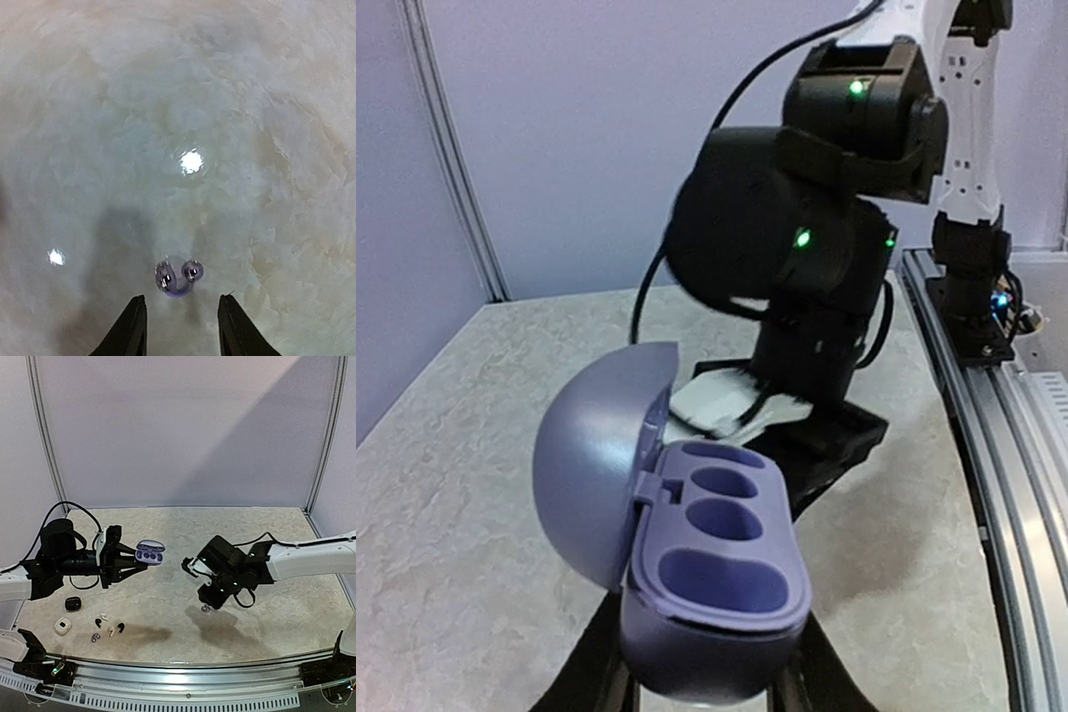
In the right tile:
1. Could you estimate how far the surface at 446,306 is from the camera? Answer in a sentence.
Looking through the camera, the surface at 446,306 is about 0.781 metres away.
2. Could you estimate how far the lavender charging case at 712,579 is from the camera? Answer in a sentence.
Looking through the camera, the lavender charging case at 712,579 is about 0.069 metres away.
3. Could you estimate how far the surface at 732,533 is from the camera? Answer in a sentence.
Looking through the camera, the surface at 732,533 is about 0.085 metres away.
